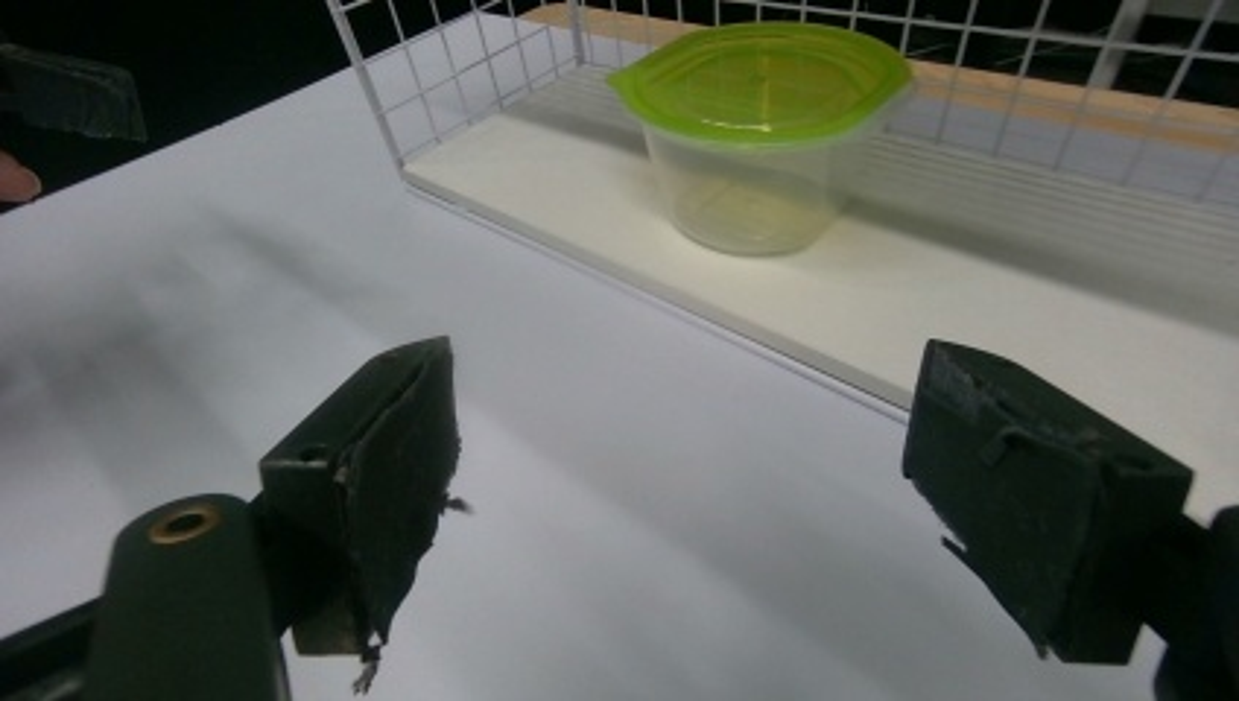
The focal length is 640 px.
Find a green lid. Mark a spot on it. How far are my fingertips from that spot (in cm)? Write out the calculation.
Where the fingertips would meet: at (668, 387), depth ≈ 11.2 cm
Green lid: at (764, 83), depth ≈ 25.3 cm
Forward = object depth - fingertip depth = 25.3 - 11.2 = 14.1 cm
Right of the fingertips ≈ 4.9 cm
Down from the fingertips ≈ -11.3 cm
Total distance = √(forward² + right² + down²) = √(14.1² + 4.9² + (-11.3)²) = 18.7 cm
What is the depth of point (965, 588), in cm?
17.4
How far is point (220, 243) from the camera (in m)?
0.349
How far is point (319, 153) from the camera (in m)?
0.414
